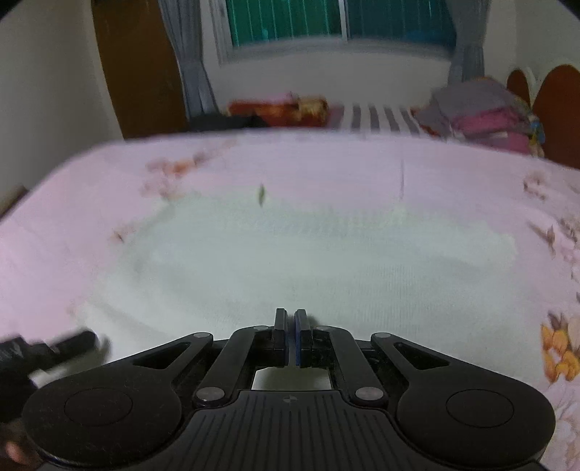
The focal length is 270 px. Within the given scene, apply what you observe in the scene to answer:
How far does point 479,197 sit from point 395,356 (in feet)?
0.925

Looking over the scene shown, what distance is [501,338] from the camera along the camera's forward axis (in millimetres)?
139

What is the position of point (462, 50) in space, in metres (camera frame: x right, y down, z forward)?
(1.026, -1.204, 1.032)

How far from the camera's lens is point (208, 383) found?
0.060m

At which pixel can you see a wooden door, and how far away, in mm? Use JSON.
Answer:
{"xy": [137, 65], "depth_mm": 1512}

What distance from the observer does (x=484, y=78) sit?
1.002m

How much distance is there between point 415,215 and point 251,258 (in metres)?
0.160

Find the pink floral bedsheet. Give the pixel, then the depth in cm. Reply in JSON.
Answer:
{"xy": [326, 163], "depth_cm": 33.2}

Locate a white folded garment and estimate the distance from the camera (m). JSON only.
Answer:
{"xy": [290, 261], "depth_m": 0.214}

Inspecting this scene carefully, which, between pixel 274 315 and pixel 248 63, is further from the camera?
pixel 248 63

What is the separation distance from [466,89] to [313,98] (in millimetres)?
967

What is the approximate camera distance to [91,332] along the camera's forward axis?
5.56 inches

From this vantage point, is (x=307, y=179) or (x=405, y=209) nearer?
(x=405, y=209)

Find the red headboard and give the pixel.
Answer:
[554, 108]

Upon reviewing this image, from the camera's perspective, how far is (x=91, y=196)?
0.360 meters

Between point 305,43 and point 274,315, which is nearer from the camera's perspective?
point 274,315

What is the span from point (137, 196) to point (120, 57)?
224.4cm

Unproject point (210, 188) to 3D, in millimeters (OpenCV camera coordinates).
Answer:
(-99, -76, 313)

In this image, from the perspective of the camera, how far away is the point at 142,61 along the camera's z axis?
4.869 ft

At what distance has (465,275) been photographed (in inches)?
7.20

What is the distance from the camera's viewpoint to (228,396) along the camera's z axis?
0.055 m
